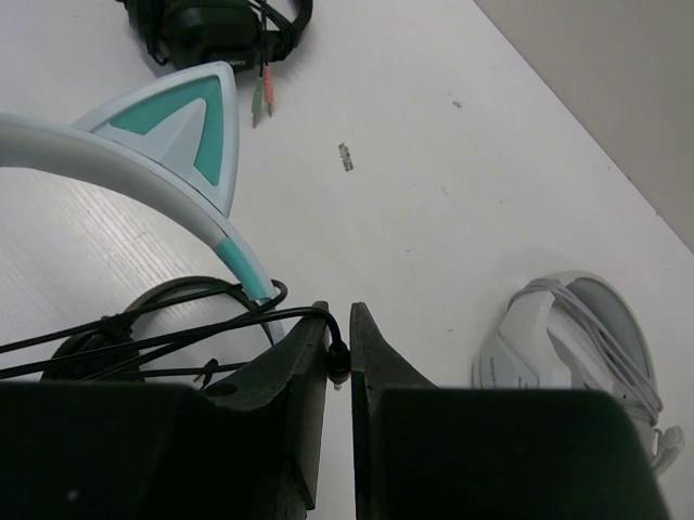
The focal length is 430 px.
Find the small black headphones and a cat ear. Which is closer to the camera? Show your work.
Small black headphones: at (187, 33), depth: about 35.0 cm
Cat ear: at (179, 119), depth: about 13.2 cm
Depths: 13.2 < 35.0
Closer to the camera: cat ear
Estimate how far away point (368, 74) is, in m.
0.47
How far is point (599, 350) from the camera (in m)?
0.41
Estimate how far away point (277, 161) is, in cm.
41.2
